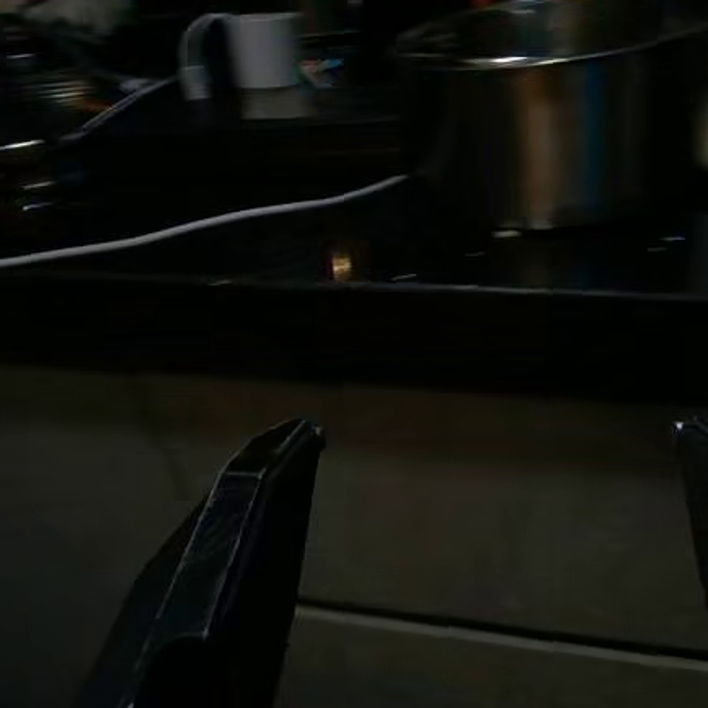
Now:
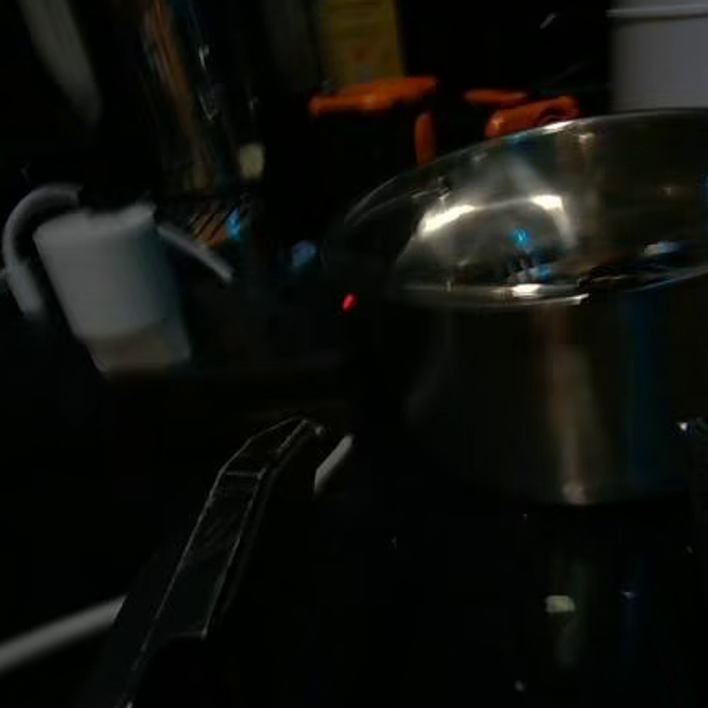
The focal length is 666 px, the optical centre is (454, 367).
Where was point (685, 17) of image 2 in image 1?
out of view
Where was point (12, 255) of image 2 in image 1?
[184, 58]
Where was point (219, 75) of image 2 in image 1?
out of view
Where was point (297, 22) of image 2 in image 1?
out of view
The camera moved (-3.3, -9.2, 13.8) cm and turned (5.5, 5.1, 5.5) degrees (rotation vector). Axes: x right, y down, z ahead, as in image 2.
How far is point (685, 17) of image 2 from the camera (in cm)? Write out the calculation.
Match in image 1: out of view, so can't triangulate
Depth by eye: about 38.4 cm
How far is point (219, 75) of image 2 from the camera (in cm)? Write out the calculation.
Match in image 1: out of view, so can't triangulate
Depth by eye: about 38.2 cm
